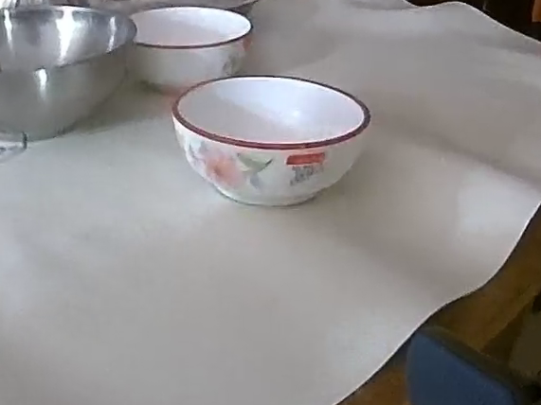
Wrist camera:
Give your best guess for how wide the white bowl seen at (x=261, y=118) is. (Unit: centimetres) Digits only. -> 7.8
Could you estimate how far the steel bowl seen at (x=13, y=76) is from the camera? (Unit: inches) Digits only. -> 13.4
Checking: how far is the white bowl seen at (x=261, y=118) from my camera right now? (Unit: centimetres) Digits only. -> 34.1
